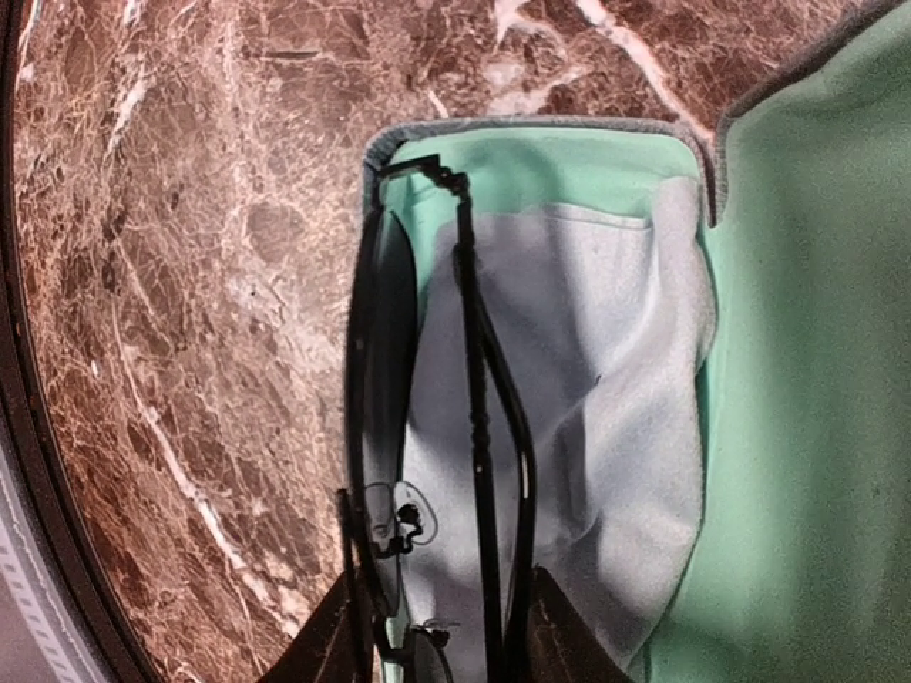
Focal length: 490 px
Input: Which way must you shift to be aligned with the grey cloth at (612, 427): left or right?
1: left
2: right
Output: 2
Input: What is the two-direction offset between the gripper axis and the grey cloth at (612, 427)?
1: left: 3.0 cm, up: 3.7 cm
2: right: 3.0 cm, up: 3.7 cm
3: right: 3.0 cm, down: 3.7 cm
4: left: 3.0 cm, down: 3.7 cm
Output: 2
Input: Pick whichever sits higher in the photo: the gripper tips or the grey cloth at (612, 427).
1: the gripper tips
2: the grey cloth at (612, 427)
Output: 2
